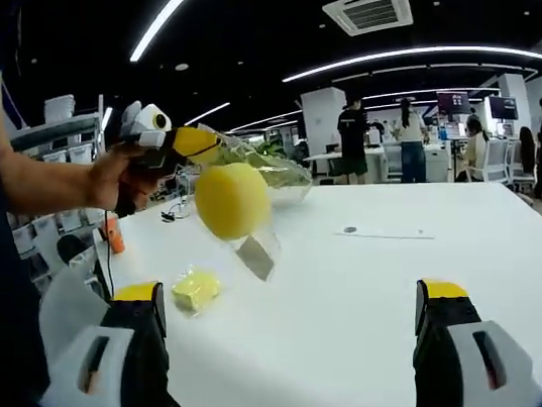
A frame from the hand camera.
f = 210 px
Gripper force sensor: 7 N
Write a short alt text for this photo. Wide-angle view of a white table in a busy office, with a rounded yellow object held above it and gripper jaws at the lower edges.
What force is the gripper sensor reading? 7 N
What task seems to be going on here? Handling objects with hand-held grippers
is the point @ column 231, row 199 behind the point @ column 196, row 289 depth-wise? No
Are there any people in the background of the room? Yes, several people are standing or sitting in the background.
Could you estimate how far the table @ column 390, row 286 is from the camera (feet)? 1 foot
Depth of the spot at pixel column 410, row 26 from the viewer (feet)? 6 feet
